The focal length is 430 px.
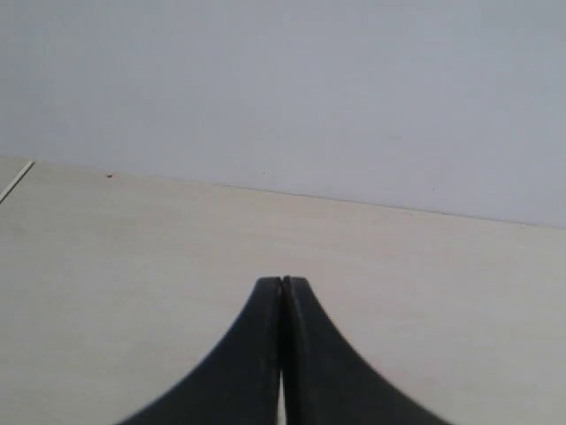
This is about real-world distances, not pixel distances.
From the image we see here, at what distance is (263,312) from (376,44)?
1.552ft

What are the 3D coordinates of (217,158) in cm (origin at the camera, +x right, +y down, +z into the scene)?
(-9.4, -5.1, 64.3)

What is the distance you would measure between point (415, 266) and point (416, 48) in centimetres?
28.1

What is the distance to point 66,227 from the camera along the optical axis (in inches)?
23.01

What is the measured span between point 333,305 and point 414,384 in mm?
121

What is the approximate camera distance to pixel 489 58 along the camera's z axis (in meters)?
0.509

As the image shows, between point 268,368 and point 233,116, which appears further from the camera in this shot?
point 233,116

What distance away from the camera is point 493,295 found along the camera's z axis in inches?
22.37

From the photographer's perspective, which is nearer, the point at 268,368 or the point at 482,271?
the point at 268,368

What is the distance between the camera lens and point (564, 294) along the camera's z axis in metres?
0.580

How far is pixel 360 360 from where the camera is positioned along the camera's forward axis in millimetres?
78

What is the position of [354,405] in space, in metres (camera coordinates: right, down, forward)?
(0.010, 0.030, 0.063)

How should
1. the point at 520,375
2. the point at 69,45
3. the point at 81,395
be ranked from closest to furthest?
1. the point at 81,395
2. the point at 520,375
3. the point at 69,45

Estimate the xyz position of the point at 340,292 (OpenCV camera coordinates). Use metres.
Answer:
(0.074, 0.125, 0.545)

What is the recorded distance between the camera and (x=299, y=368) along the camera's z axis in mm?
75

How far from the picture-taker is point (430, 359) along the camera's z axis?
48.7 cm

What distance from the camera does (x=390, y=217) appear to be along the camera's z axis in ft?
2.184

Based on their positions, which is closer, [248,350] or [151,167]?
[248,350]

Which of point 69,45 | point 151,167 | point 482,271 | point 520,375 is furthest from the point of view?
point 151,167

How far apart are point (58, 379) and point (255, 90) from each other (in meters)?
0.387

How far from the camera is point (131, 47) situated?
1.760 ft

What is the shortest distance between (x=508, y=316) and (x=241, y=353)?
561 millimetres

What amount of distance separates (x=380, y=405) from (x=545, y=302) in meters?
0.611
